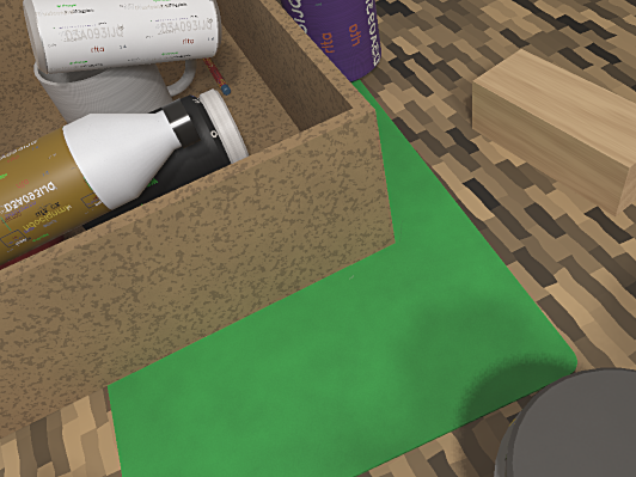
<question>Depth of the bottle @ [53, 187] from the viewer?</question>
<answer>36.4 centimeters</answer>
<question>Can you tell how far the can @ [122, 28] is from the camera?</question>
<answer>43.2 centimeters</answer>
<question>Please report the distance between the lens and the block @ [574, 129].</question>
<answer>40.2 centimeters</answer>
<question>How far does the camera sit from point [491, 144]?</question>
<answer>47.4 centimeters</answer>
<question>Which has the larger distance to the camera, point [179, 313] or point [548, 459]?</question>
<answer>point [179, 313]</answer>
